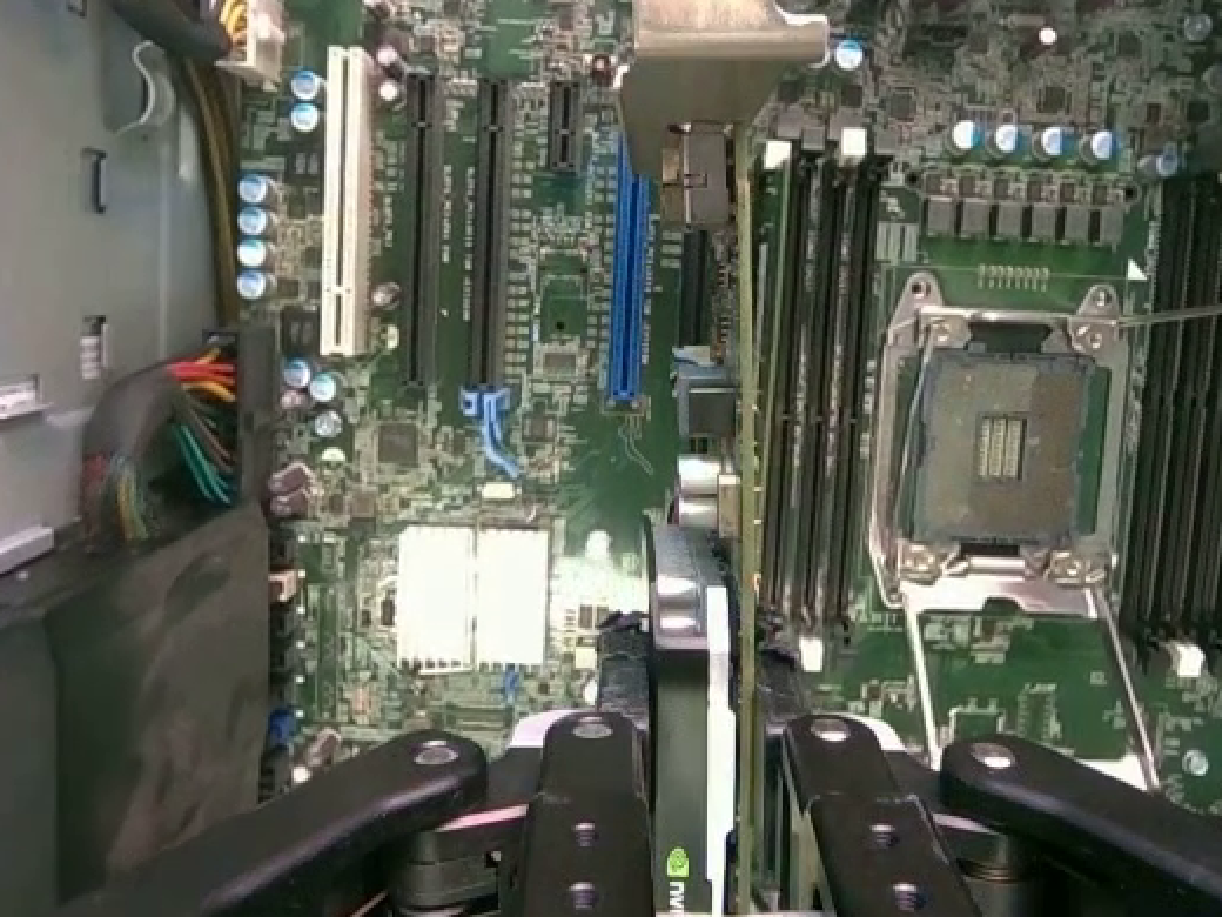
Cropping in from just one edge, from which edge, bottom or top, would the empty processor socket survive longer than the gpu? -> Bottom.
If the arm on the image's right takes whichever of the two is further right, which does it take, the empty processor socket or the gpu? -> The empty processor socket.
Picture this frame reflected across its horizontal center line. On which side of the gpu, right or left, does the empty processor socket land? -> Right.
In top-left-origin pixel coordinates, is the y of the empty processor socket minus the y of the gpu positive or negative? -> Negative.
